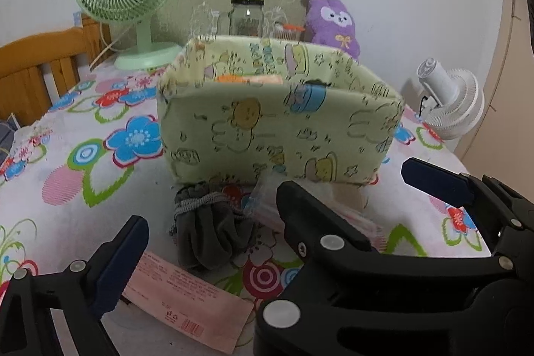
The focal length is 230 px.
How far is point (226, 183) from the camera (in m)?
0.20
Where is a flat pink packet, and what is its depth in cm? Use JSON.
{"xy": [189, 301], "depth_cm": 12.2}
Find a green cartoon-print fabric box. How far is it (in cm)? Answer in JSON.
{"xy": [253, 135], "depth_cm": 16.5}
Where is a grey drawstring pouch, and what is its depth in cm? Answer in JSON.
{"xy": [212, 229], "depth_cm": 14.1}
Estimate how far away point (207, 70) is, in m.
0.28
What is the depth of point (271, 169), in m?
0.19
